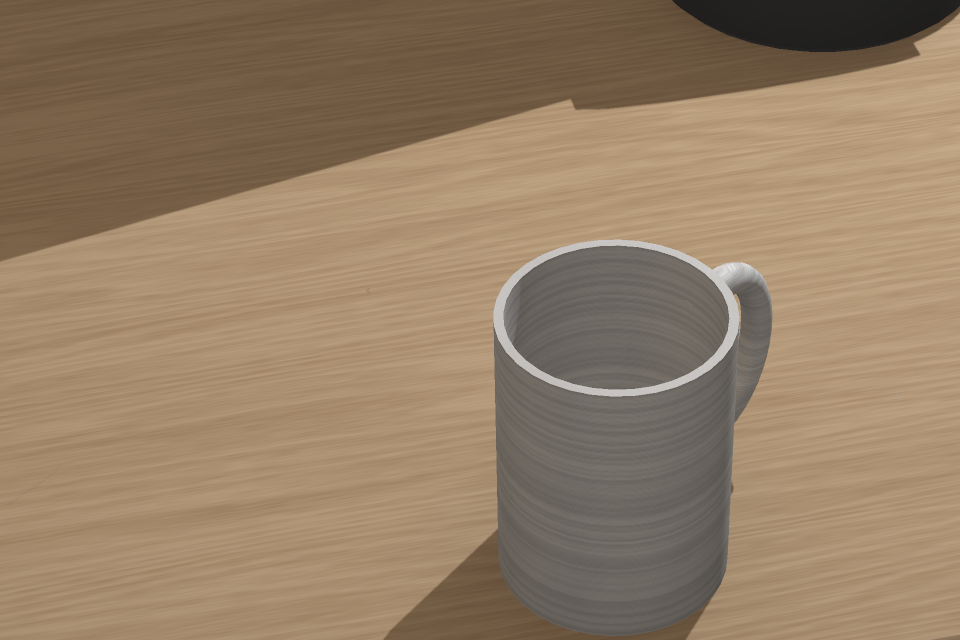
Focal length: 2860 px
What is the distance between the camera and the mug at (621, 460)? Answer: Its depth is about 83.5 centimetres.
What's the length of the vector from the surface at (720, 557) to the mug at (621, 460)? Answer: Close to 7.1 centimetres.
What distance is the surface at (687, 305) from the camera at? Answer: The surface at (687, 305) sits about 87.6 centimetres away.
am i right that the surface at (720, 557) is further from camera than the surface at (199, 271)
(Y/N) Answer: N
